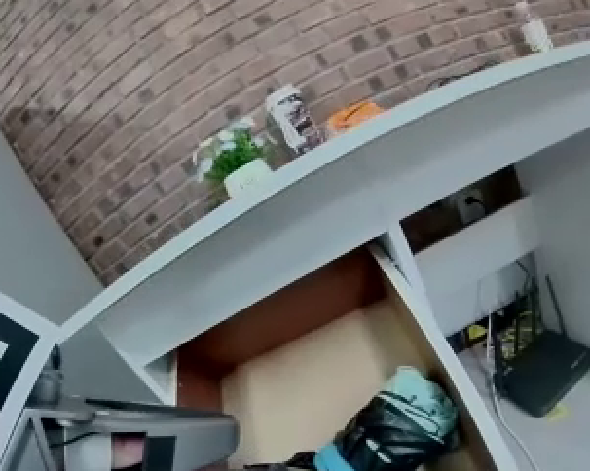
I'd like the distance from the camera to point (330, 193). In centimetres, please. 25.9 cm
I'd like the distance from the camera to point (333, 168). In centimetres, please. 25.5 cm
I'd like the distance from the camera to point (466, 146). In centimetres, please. 26.8 cm
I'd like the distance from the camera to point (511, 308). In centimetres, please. 81.4 cm
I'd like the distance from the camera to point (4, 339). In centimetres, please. 6.9 cm
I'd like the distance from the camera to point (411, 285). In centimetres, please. 27.4 cm
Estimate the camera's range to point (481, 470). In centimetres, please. 16.7 cm
